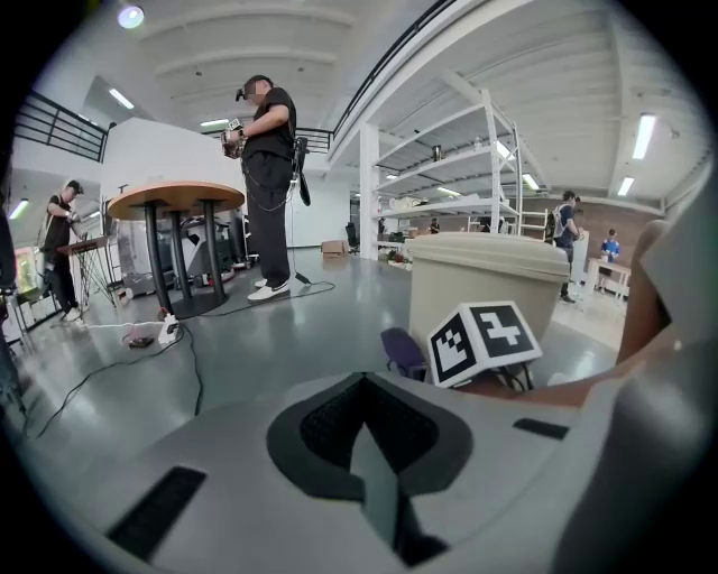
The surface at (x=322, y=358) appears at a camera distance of 0.6m.
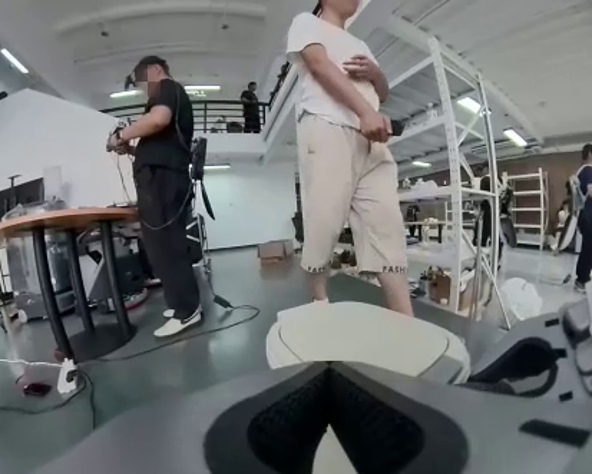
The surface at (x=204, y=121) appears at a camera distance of 4.7m.
